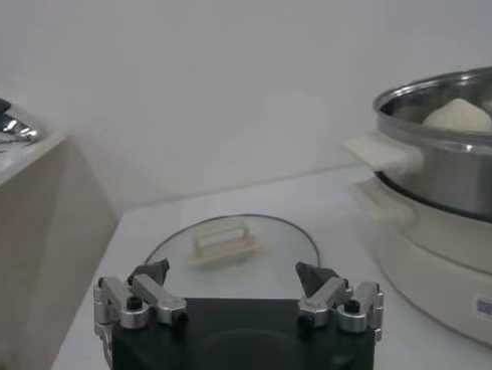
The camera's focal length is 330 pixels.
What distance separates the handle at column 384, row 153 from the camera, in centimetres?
31.2 centimetres
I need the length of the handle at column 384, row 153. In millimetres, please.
78 millimetres
